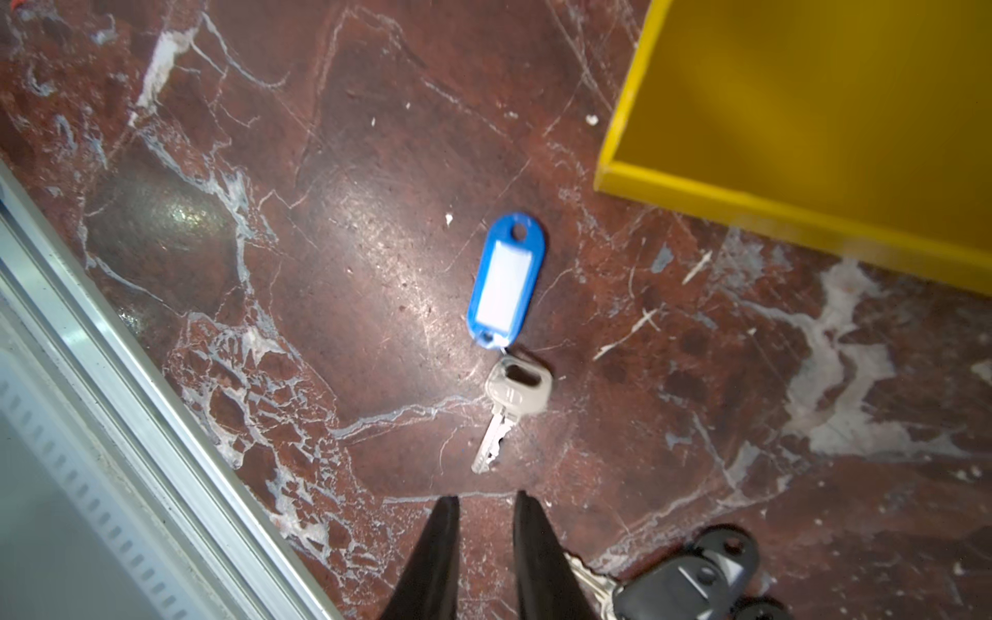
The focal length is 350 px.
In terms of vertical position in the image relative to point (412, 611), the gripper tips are further up.
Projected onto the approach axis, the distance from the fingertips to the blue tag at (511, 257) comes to 2.4 in.
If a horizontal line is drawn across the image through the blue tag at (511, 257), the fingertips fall below it.
